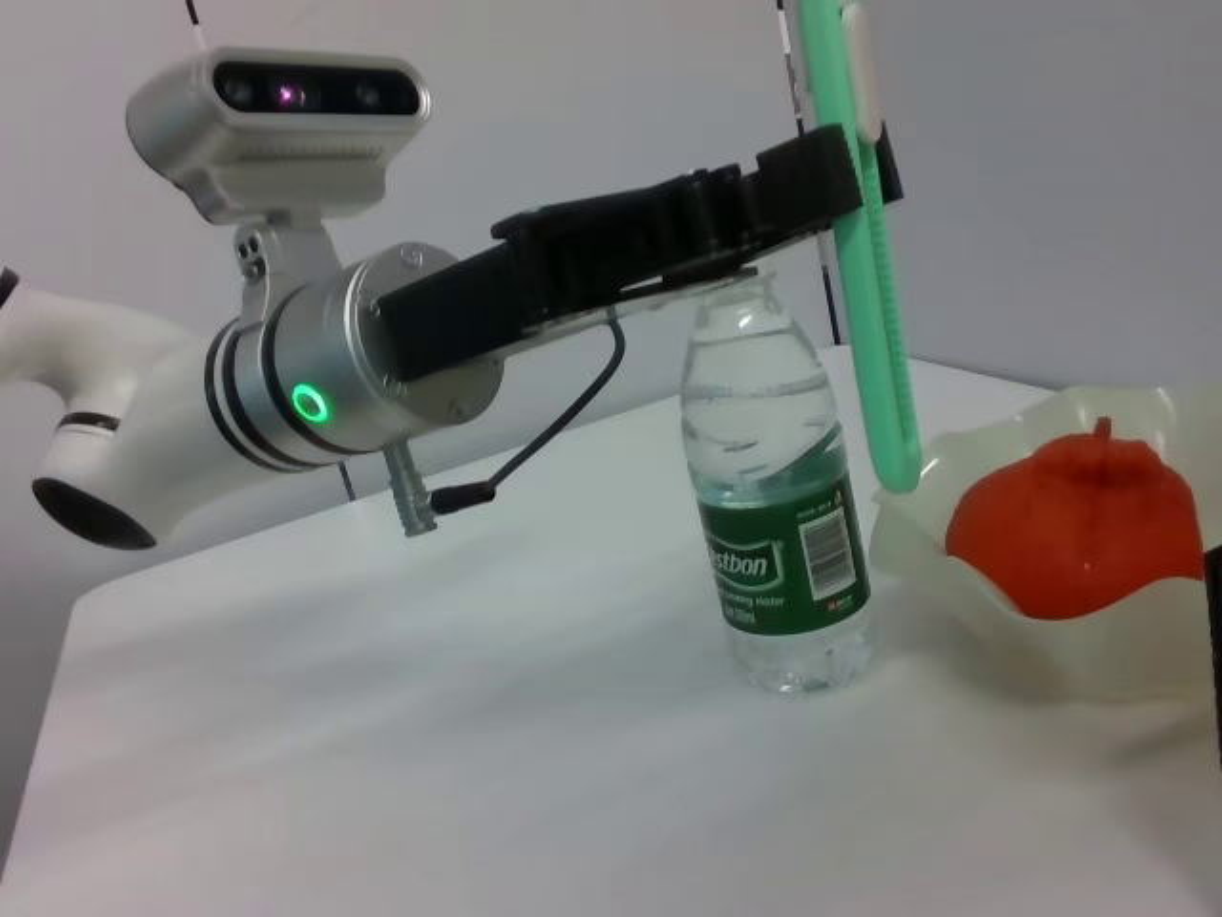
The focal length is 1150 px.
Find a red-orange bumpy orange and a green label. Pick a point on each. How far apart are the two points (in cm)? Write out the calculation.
Red-orange bumpy orange: at (1068, 526), depth ≈ 43.0 cm
Green label: at (776, 509), depth ≈ 41.8 cm
Difference across the image ≈ 10.9 cm
Depth difference = 43.0 - 41.8 = 1.2 cm
Straight-line distance = sqrt(difference across the image^2 + depth difference^2) = sqrt(10.9^2 + 1.2^2) = 11.0 cm
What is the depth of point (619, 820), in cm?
40.8
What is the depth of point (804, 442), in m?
0.414
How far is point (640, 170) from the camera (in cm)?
85.6
